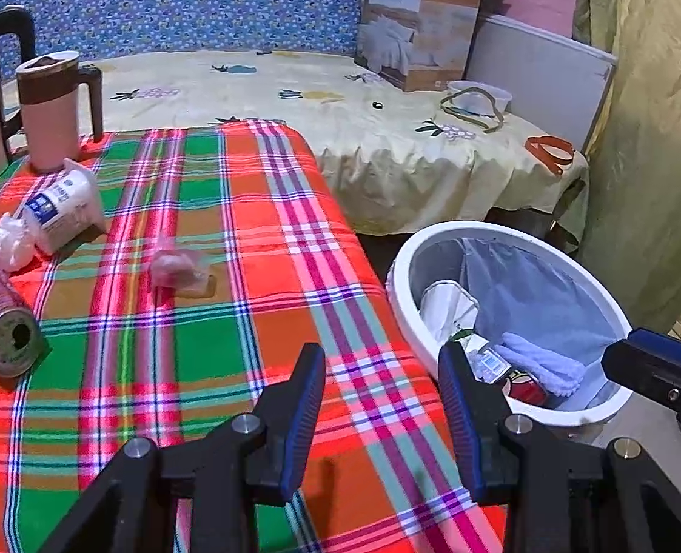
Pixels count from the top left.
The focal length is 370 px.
At what distance from the camera does the table located at (276,227) appear in inches?
Answer: The table located at (276,227) sits about 13 inches away.
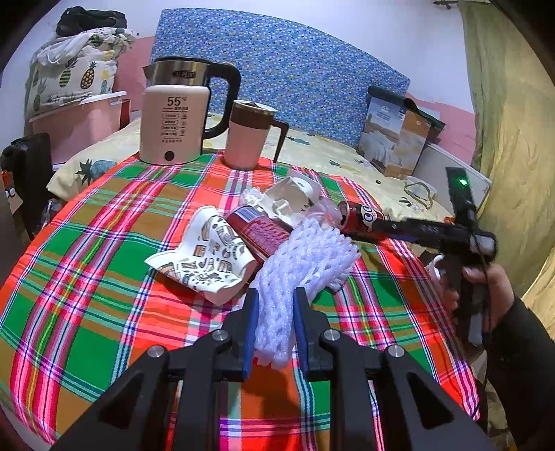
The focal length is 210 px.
At what distance from the camera does the spot at (267,338) appear in inches?
Answer: The spot at (267,338) sits about 4 inches away.
